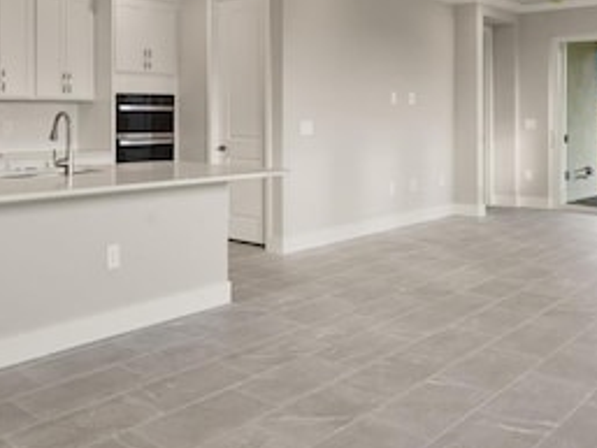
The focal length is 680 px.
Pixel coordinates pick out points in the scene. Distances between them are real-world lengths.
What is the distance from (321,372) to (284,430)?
0.64 metres

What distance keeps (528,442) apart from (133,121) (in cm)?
468

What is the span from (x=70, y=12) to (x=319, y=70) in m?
2.42

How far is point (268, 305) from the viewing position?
456 centimetres

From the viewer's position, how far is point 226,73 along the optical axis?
258 inches

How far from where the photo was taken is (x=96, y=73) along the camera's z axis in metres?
6.29

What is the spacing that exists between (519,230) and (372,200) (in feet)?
5.19

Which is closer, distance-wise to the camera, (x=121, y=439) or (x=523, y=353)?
(x=121, y=439)

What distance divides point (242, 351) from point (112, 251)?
0.91 m

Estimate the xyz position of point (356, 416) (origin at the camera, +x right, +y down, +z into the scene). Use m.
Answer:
(0.21, 0.77, 3.01)

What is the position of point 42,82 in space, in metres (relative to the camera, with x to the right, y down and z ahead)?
(-2.34, -1.29, 5.87)

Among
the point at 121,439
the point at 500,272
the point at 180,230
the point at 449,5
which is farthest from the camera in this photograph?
the point at 449,5

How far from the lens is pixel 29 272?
341 cm

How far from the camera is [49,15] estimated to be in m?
5.83

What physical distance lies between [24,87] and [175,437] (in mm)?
4118

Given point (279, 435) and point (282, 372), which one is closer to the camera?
point (279, 435)

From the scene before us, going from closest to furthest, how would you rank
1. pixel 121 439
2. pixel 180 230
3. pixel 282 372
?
1. pixel 121 439
2. pixel 282 372
3. pixel 180 230

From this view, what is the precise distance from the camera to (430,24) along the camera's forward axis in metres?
8.23

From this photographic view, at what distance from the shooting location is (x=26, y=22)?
18.5ft

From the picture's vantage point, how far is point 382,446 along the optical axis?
2766mm

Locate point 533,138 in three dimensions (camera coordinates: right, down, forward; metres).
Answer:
(3.07, -1.21, 9.60)

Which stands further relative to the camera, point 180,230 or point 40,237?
point 180,230

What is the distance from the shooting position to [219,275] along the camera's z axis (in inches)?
179
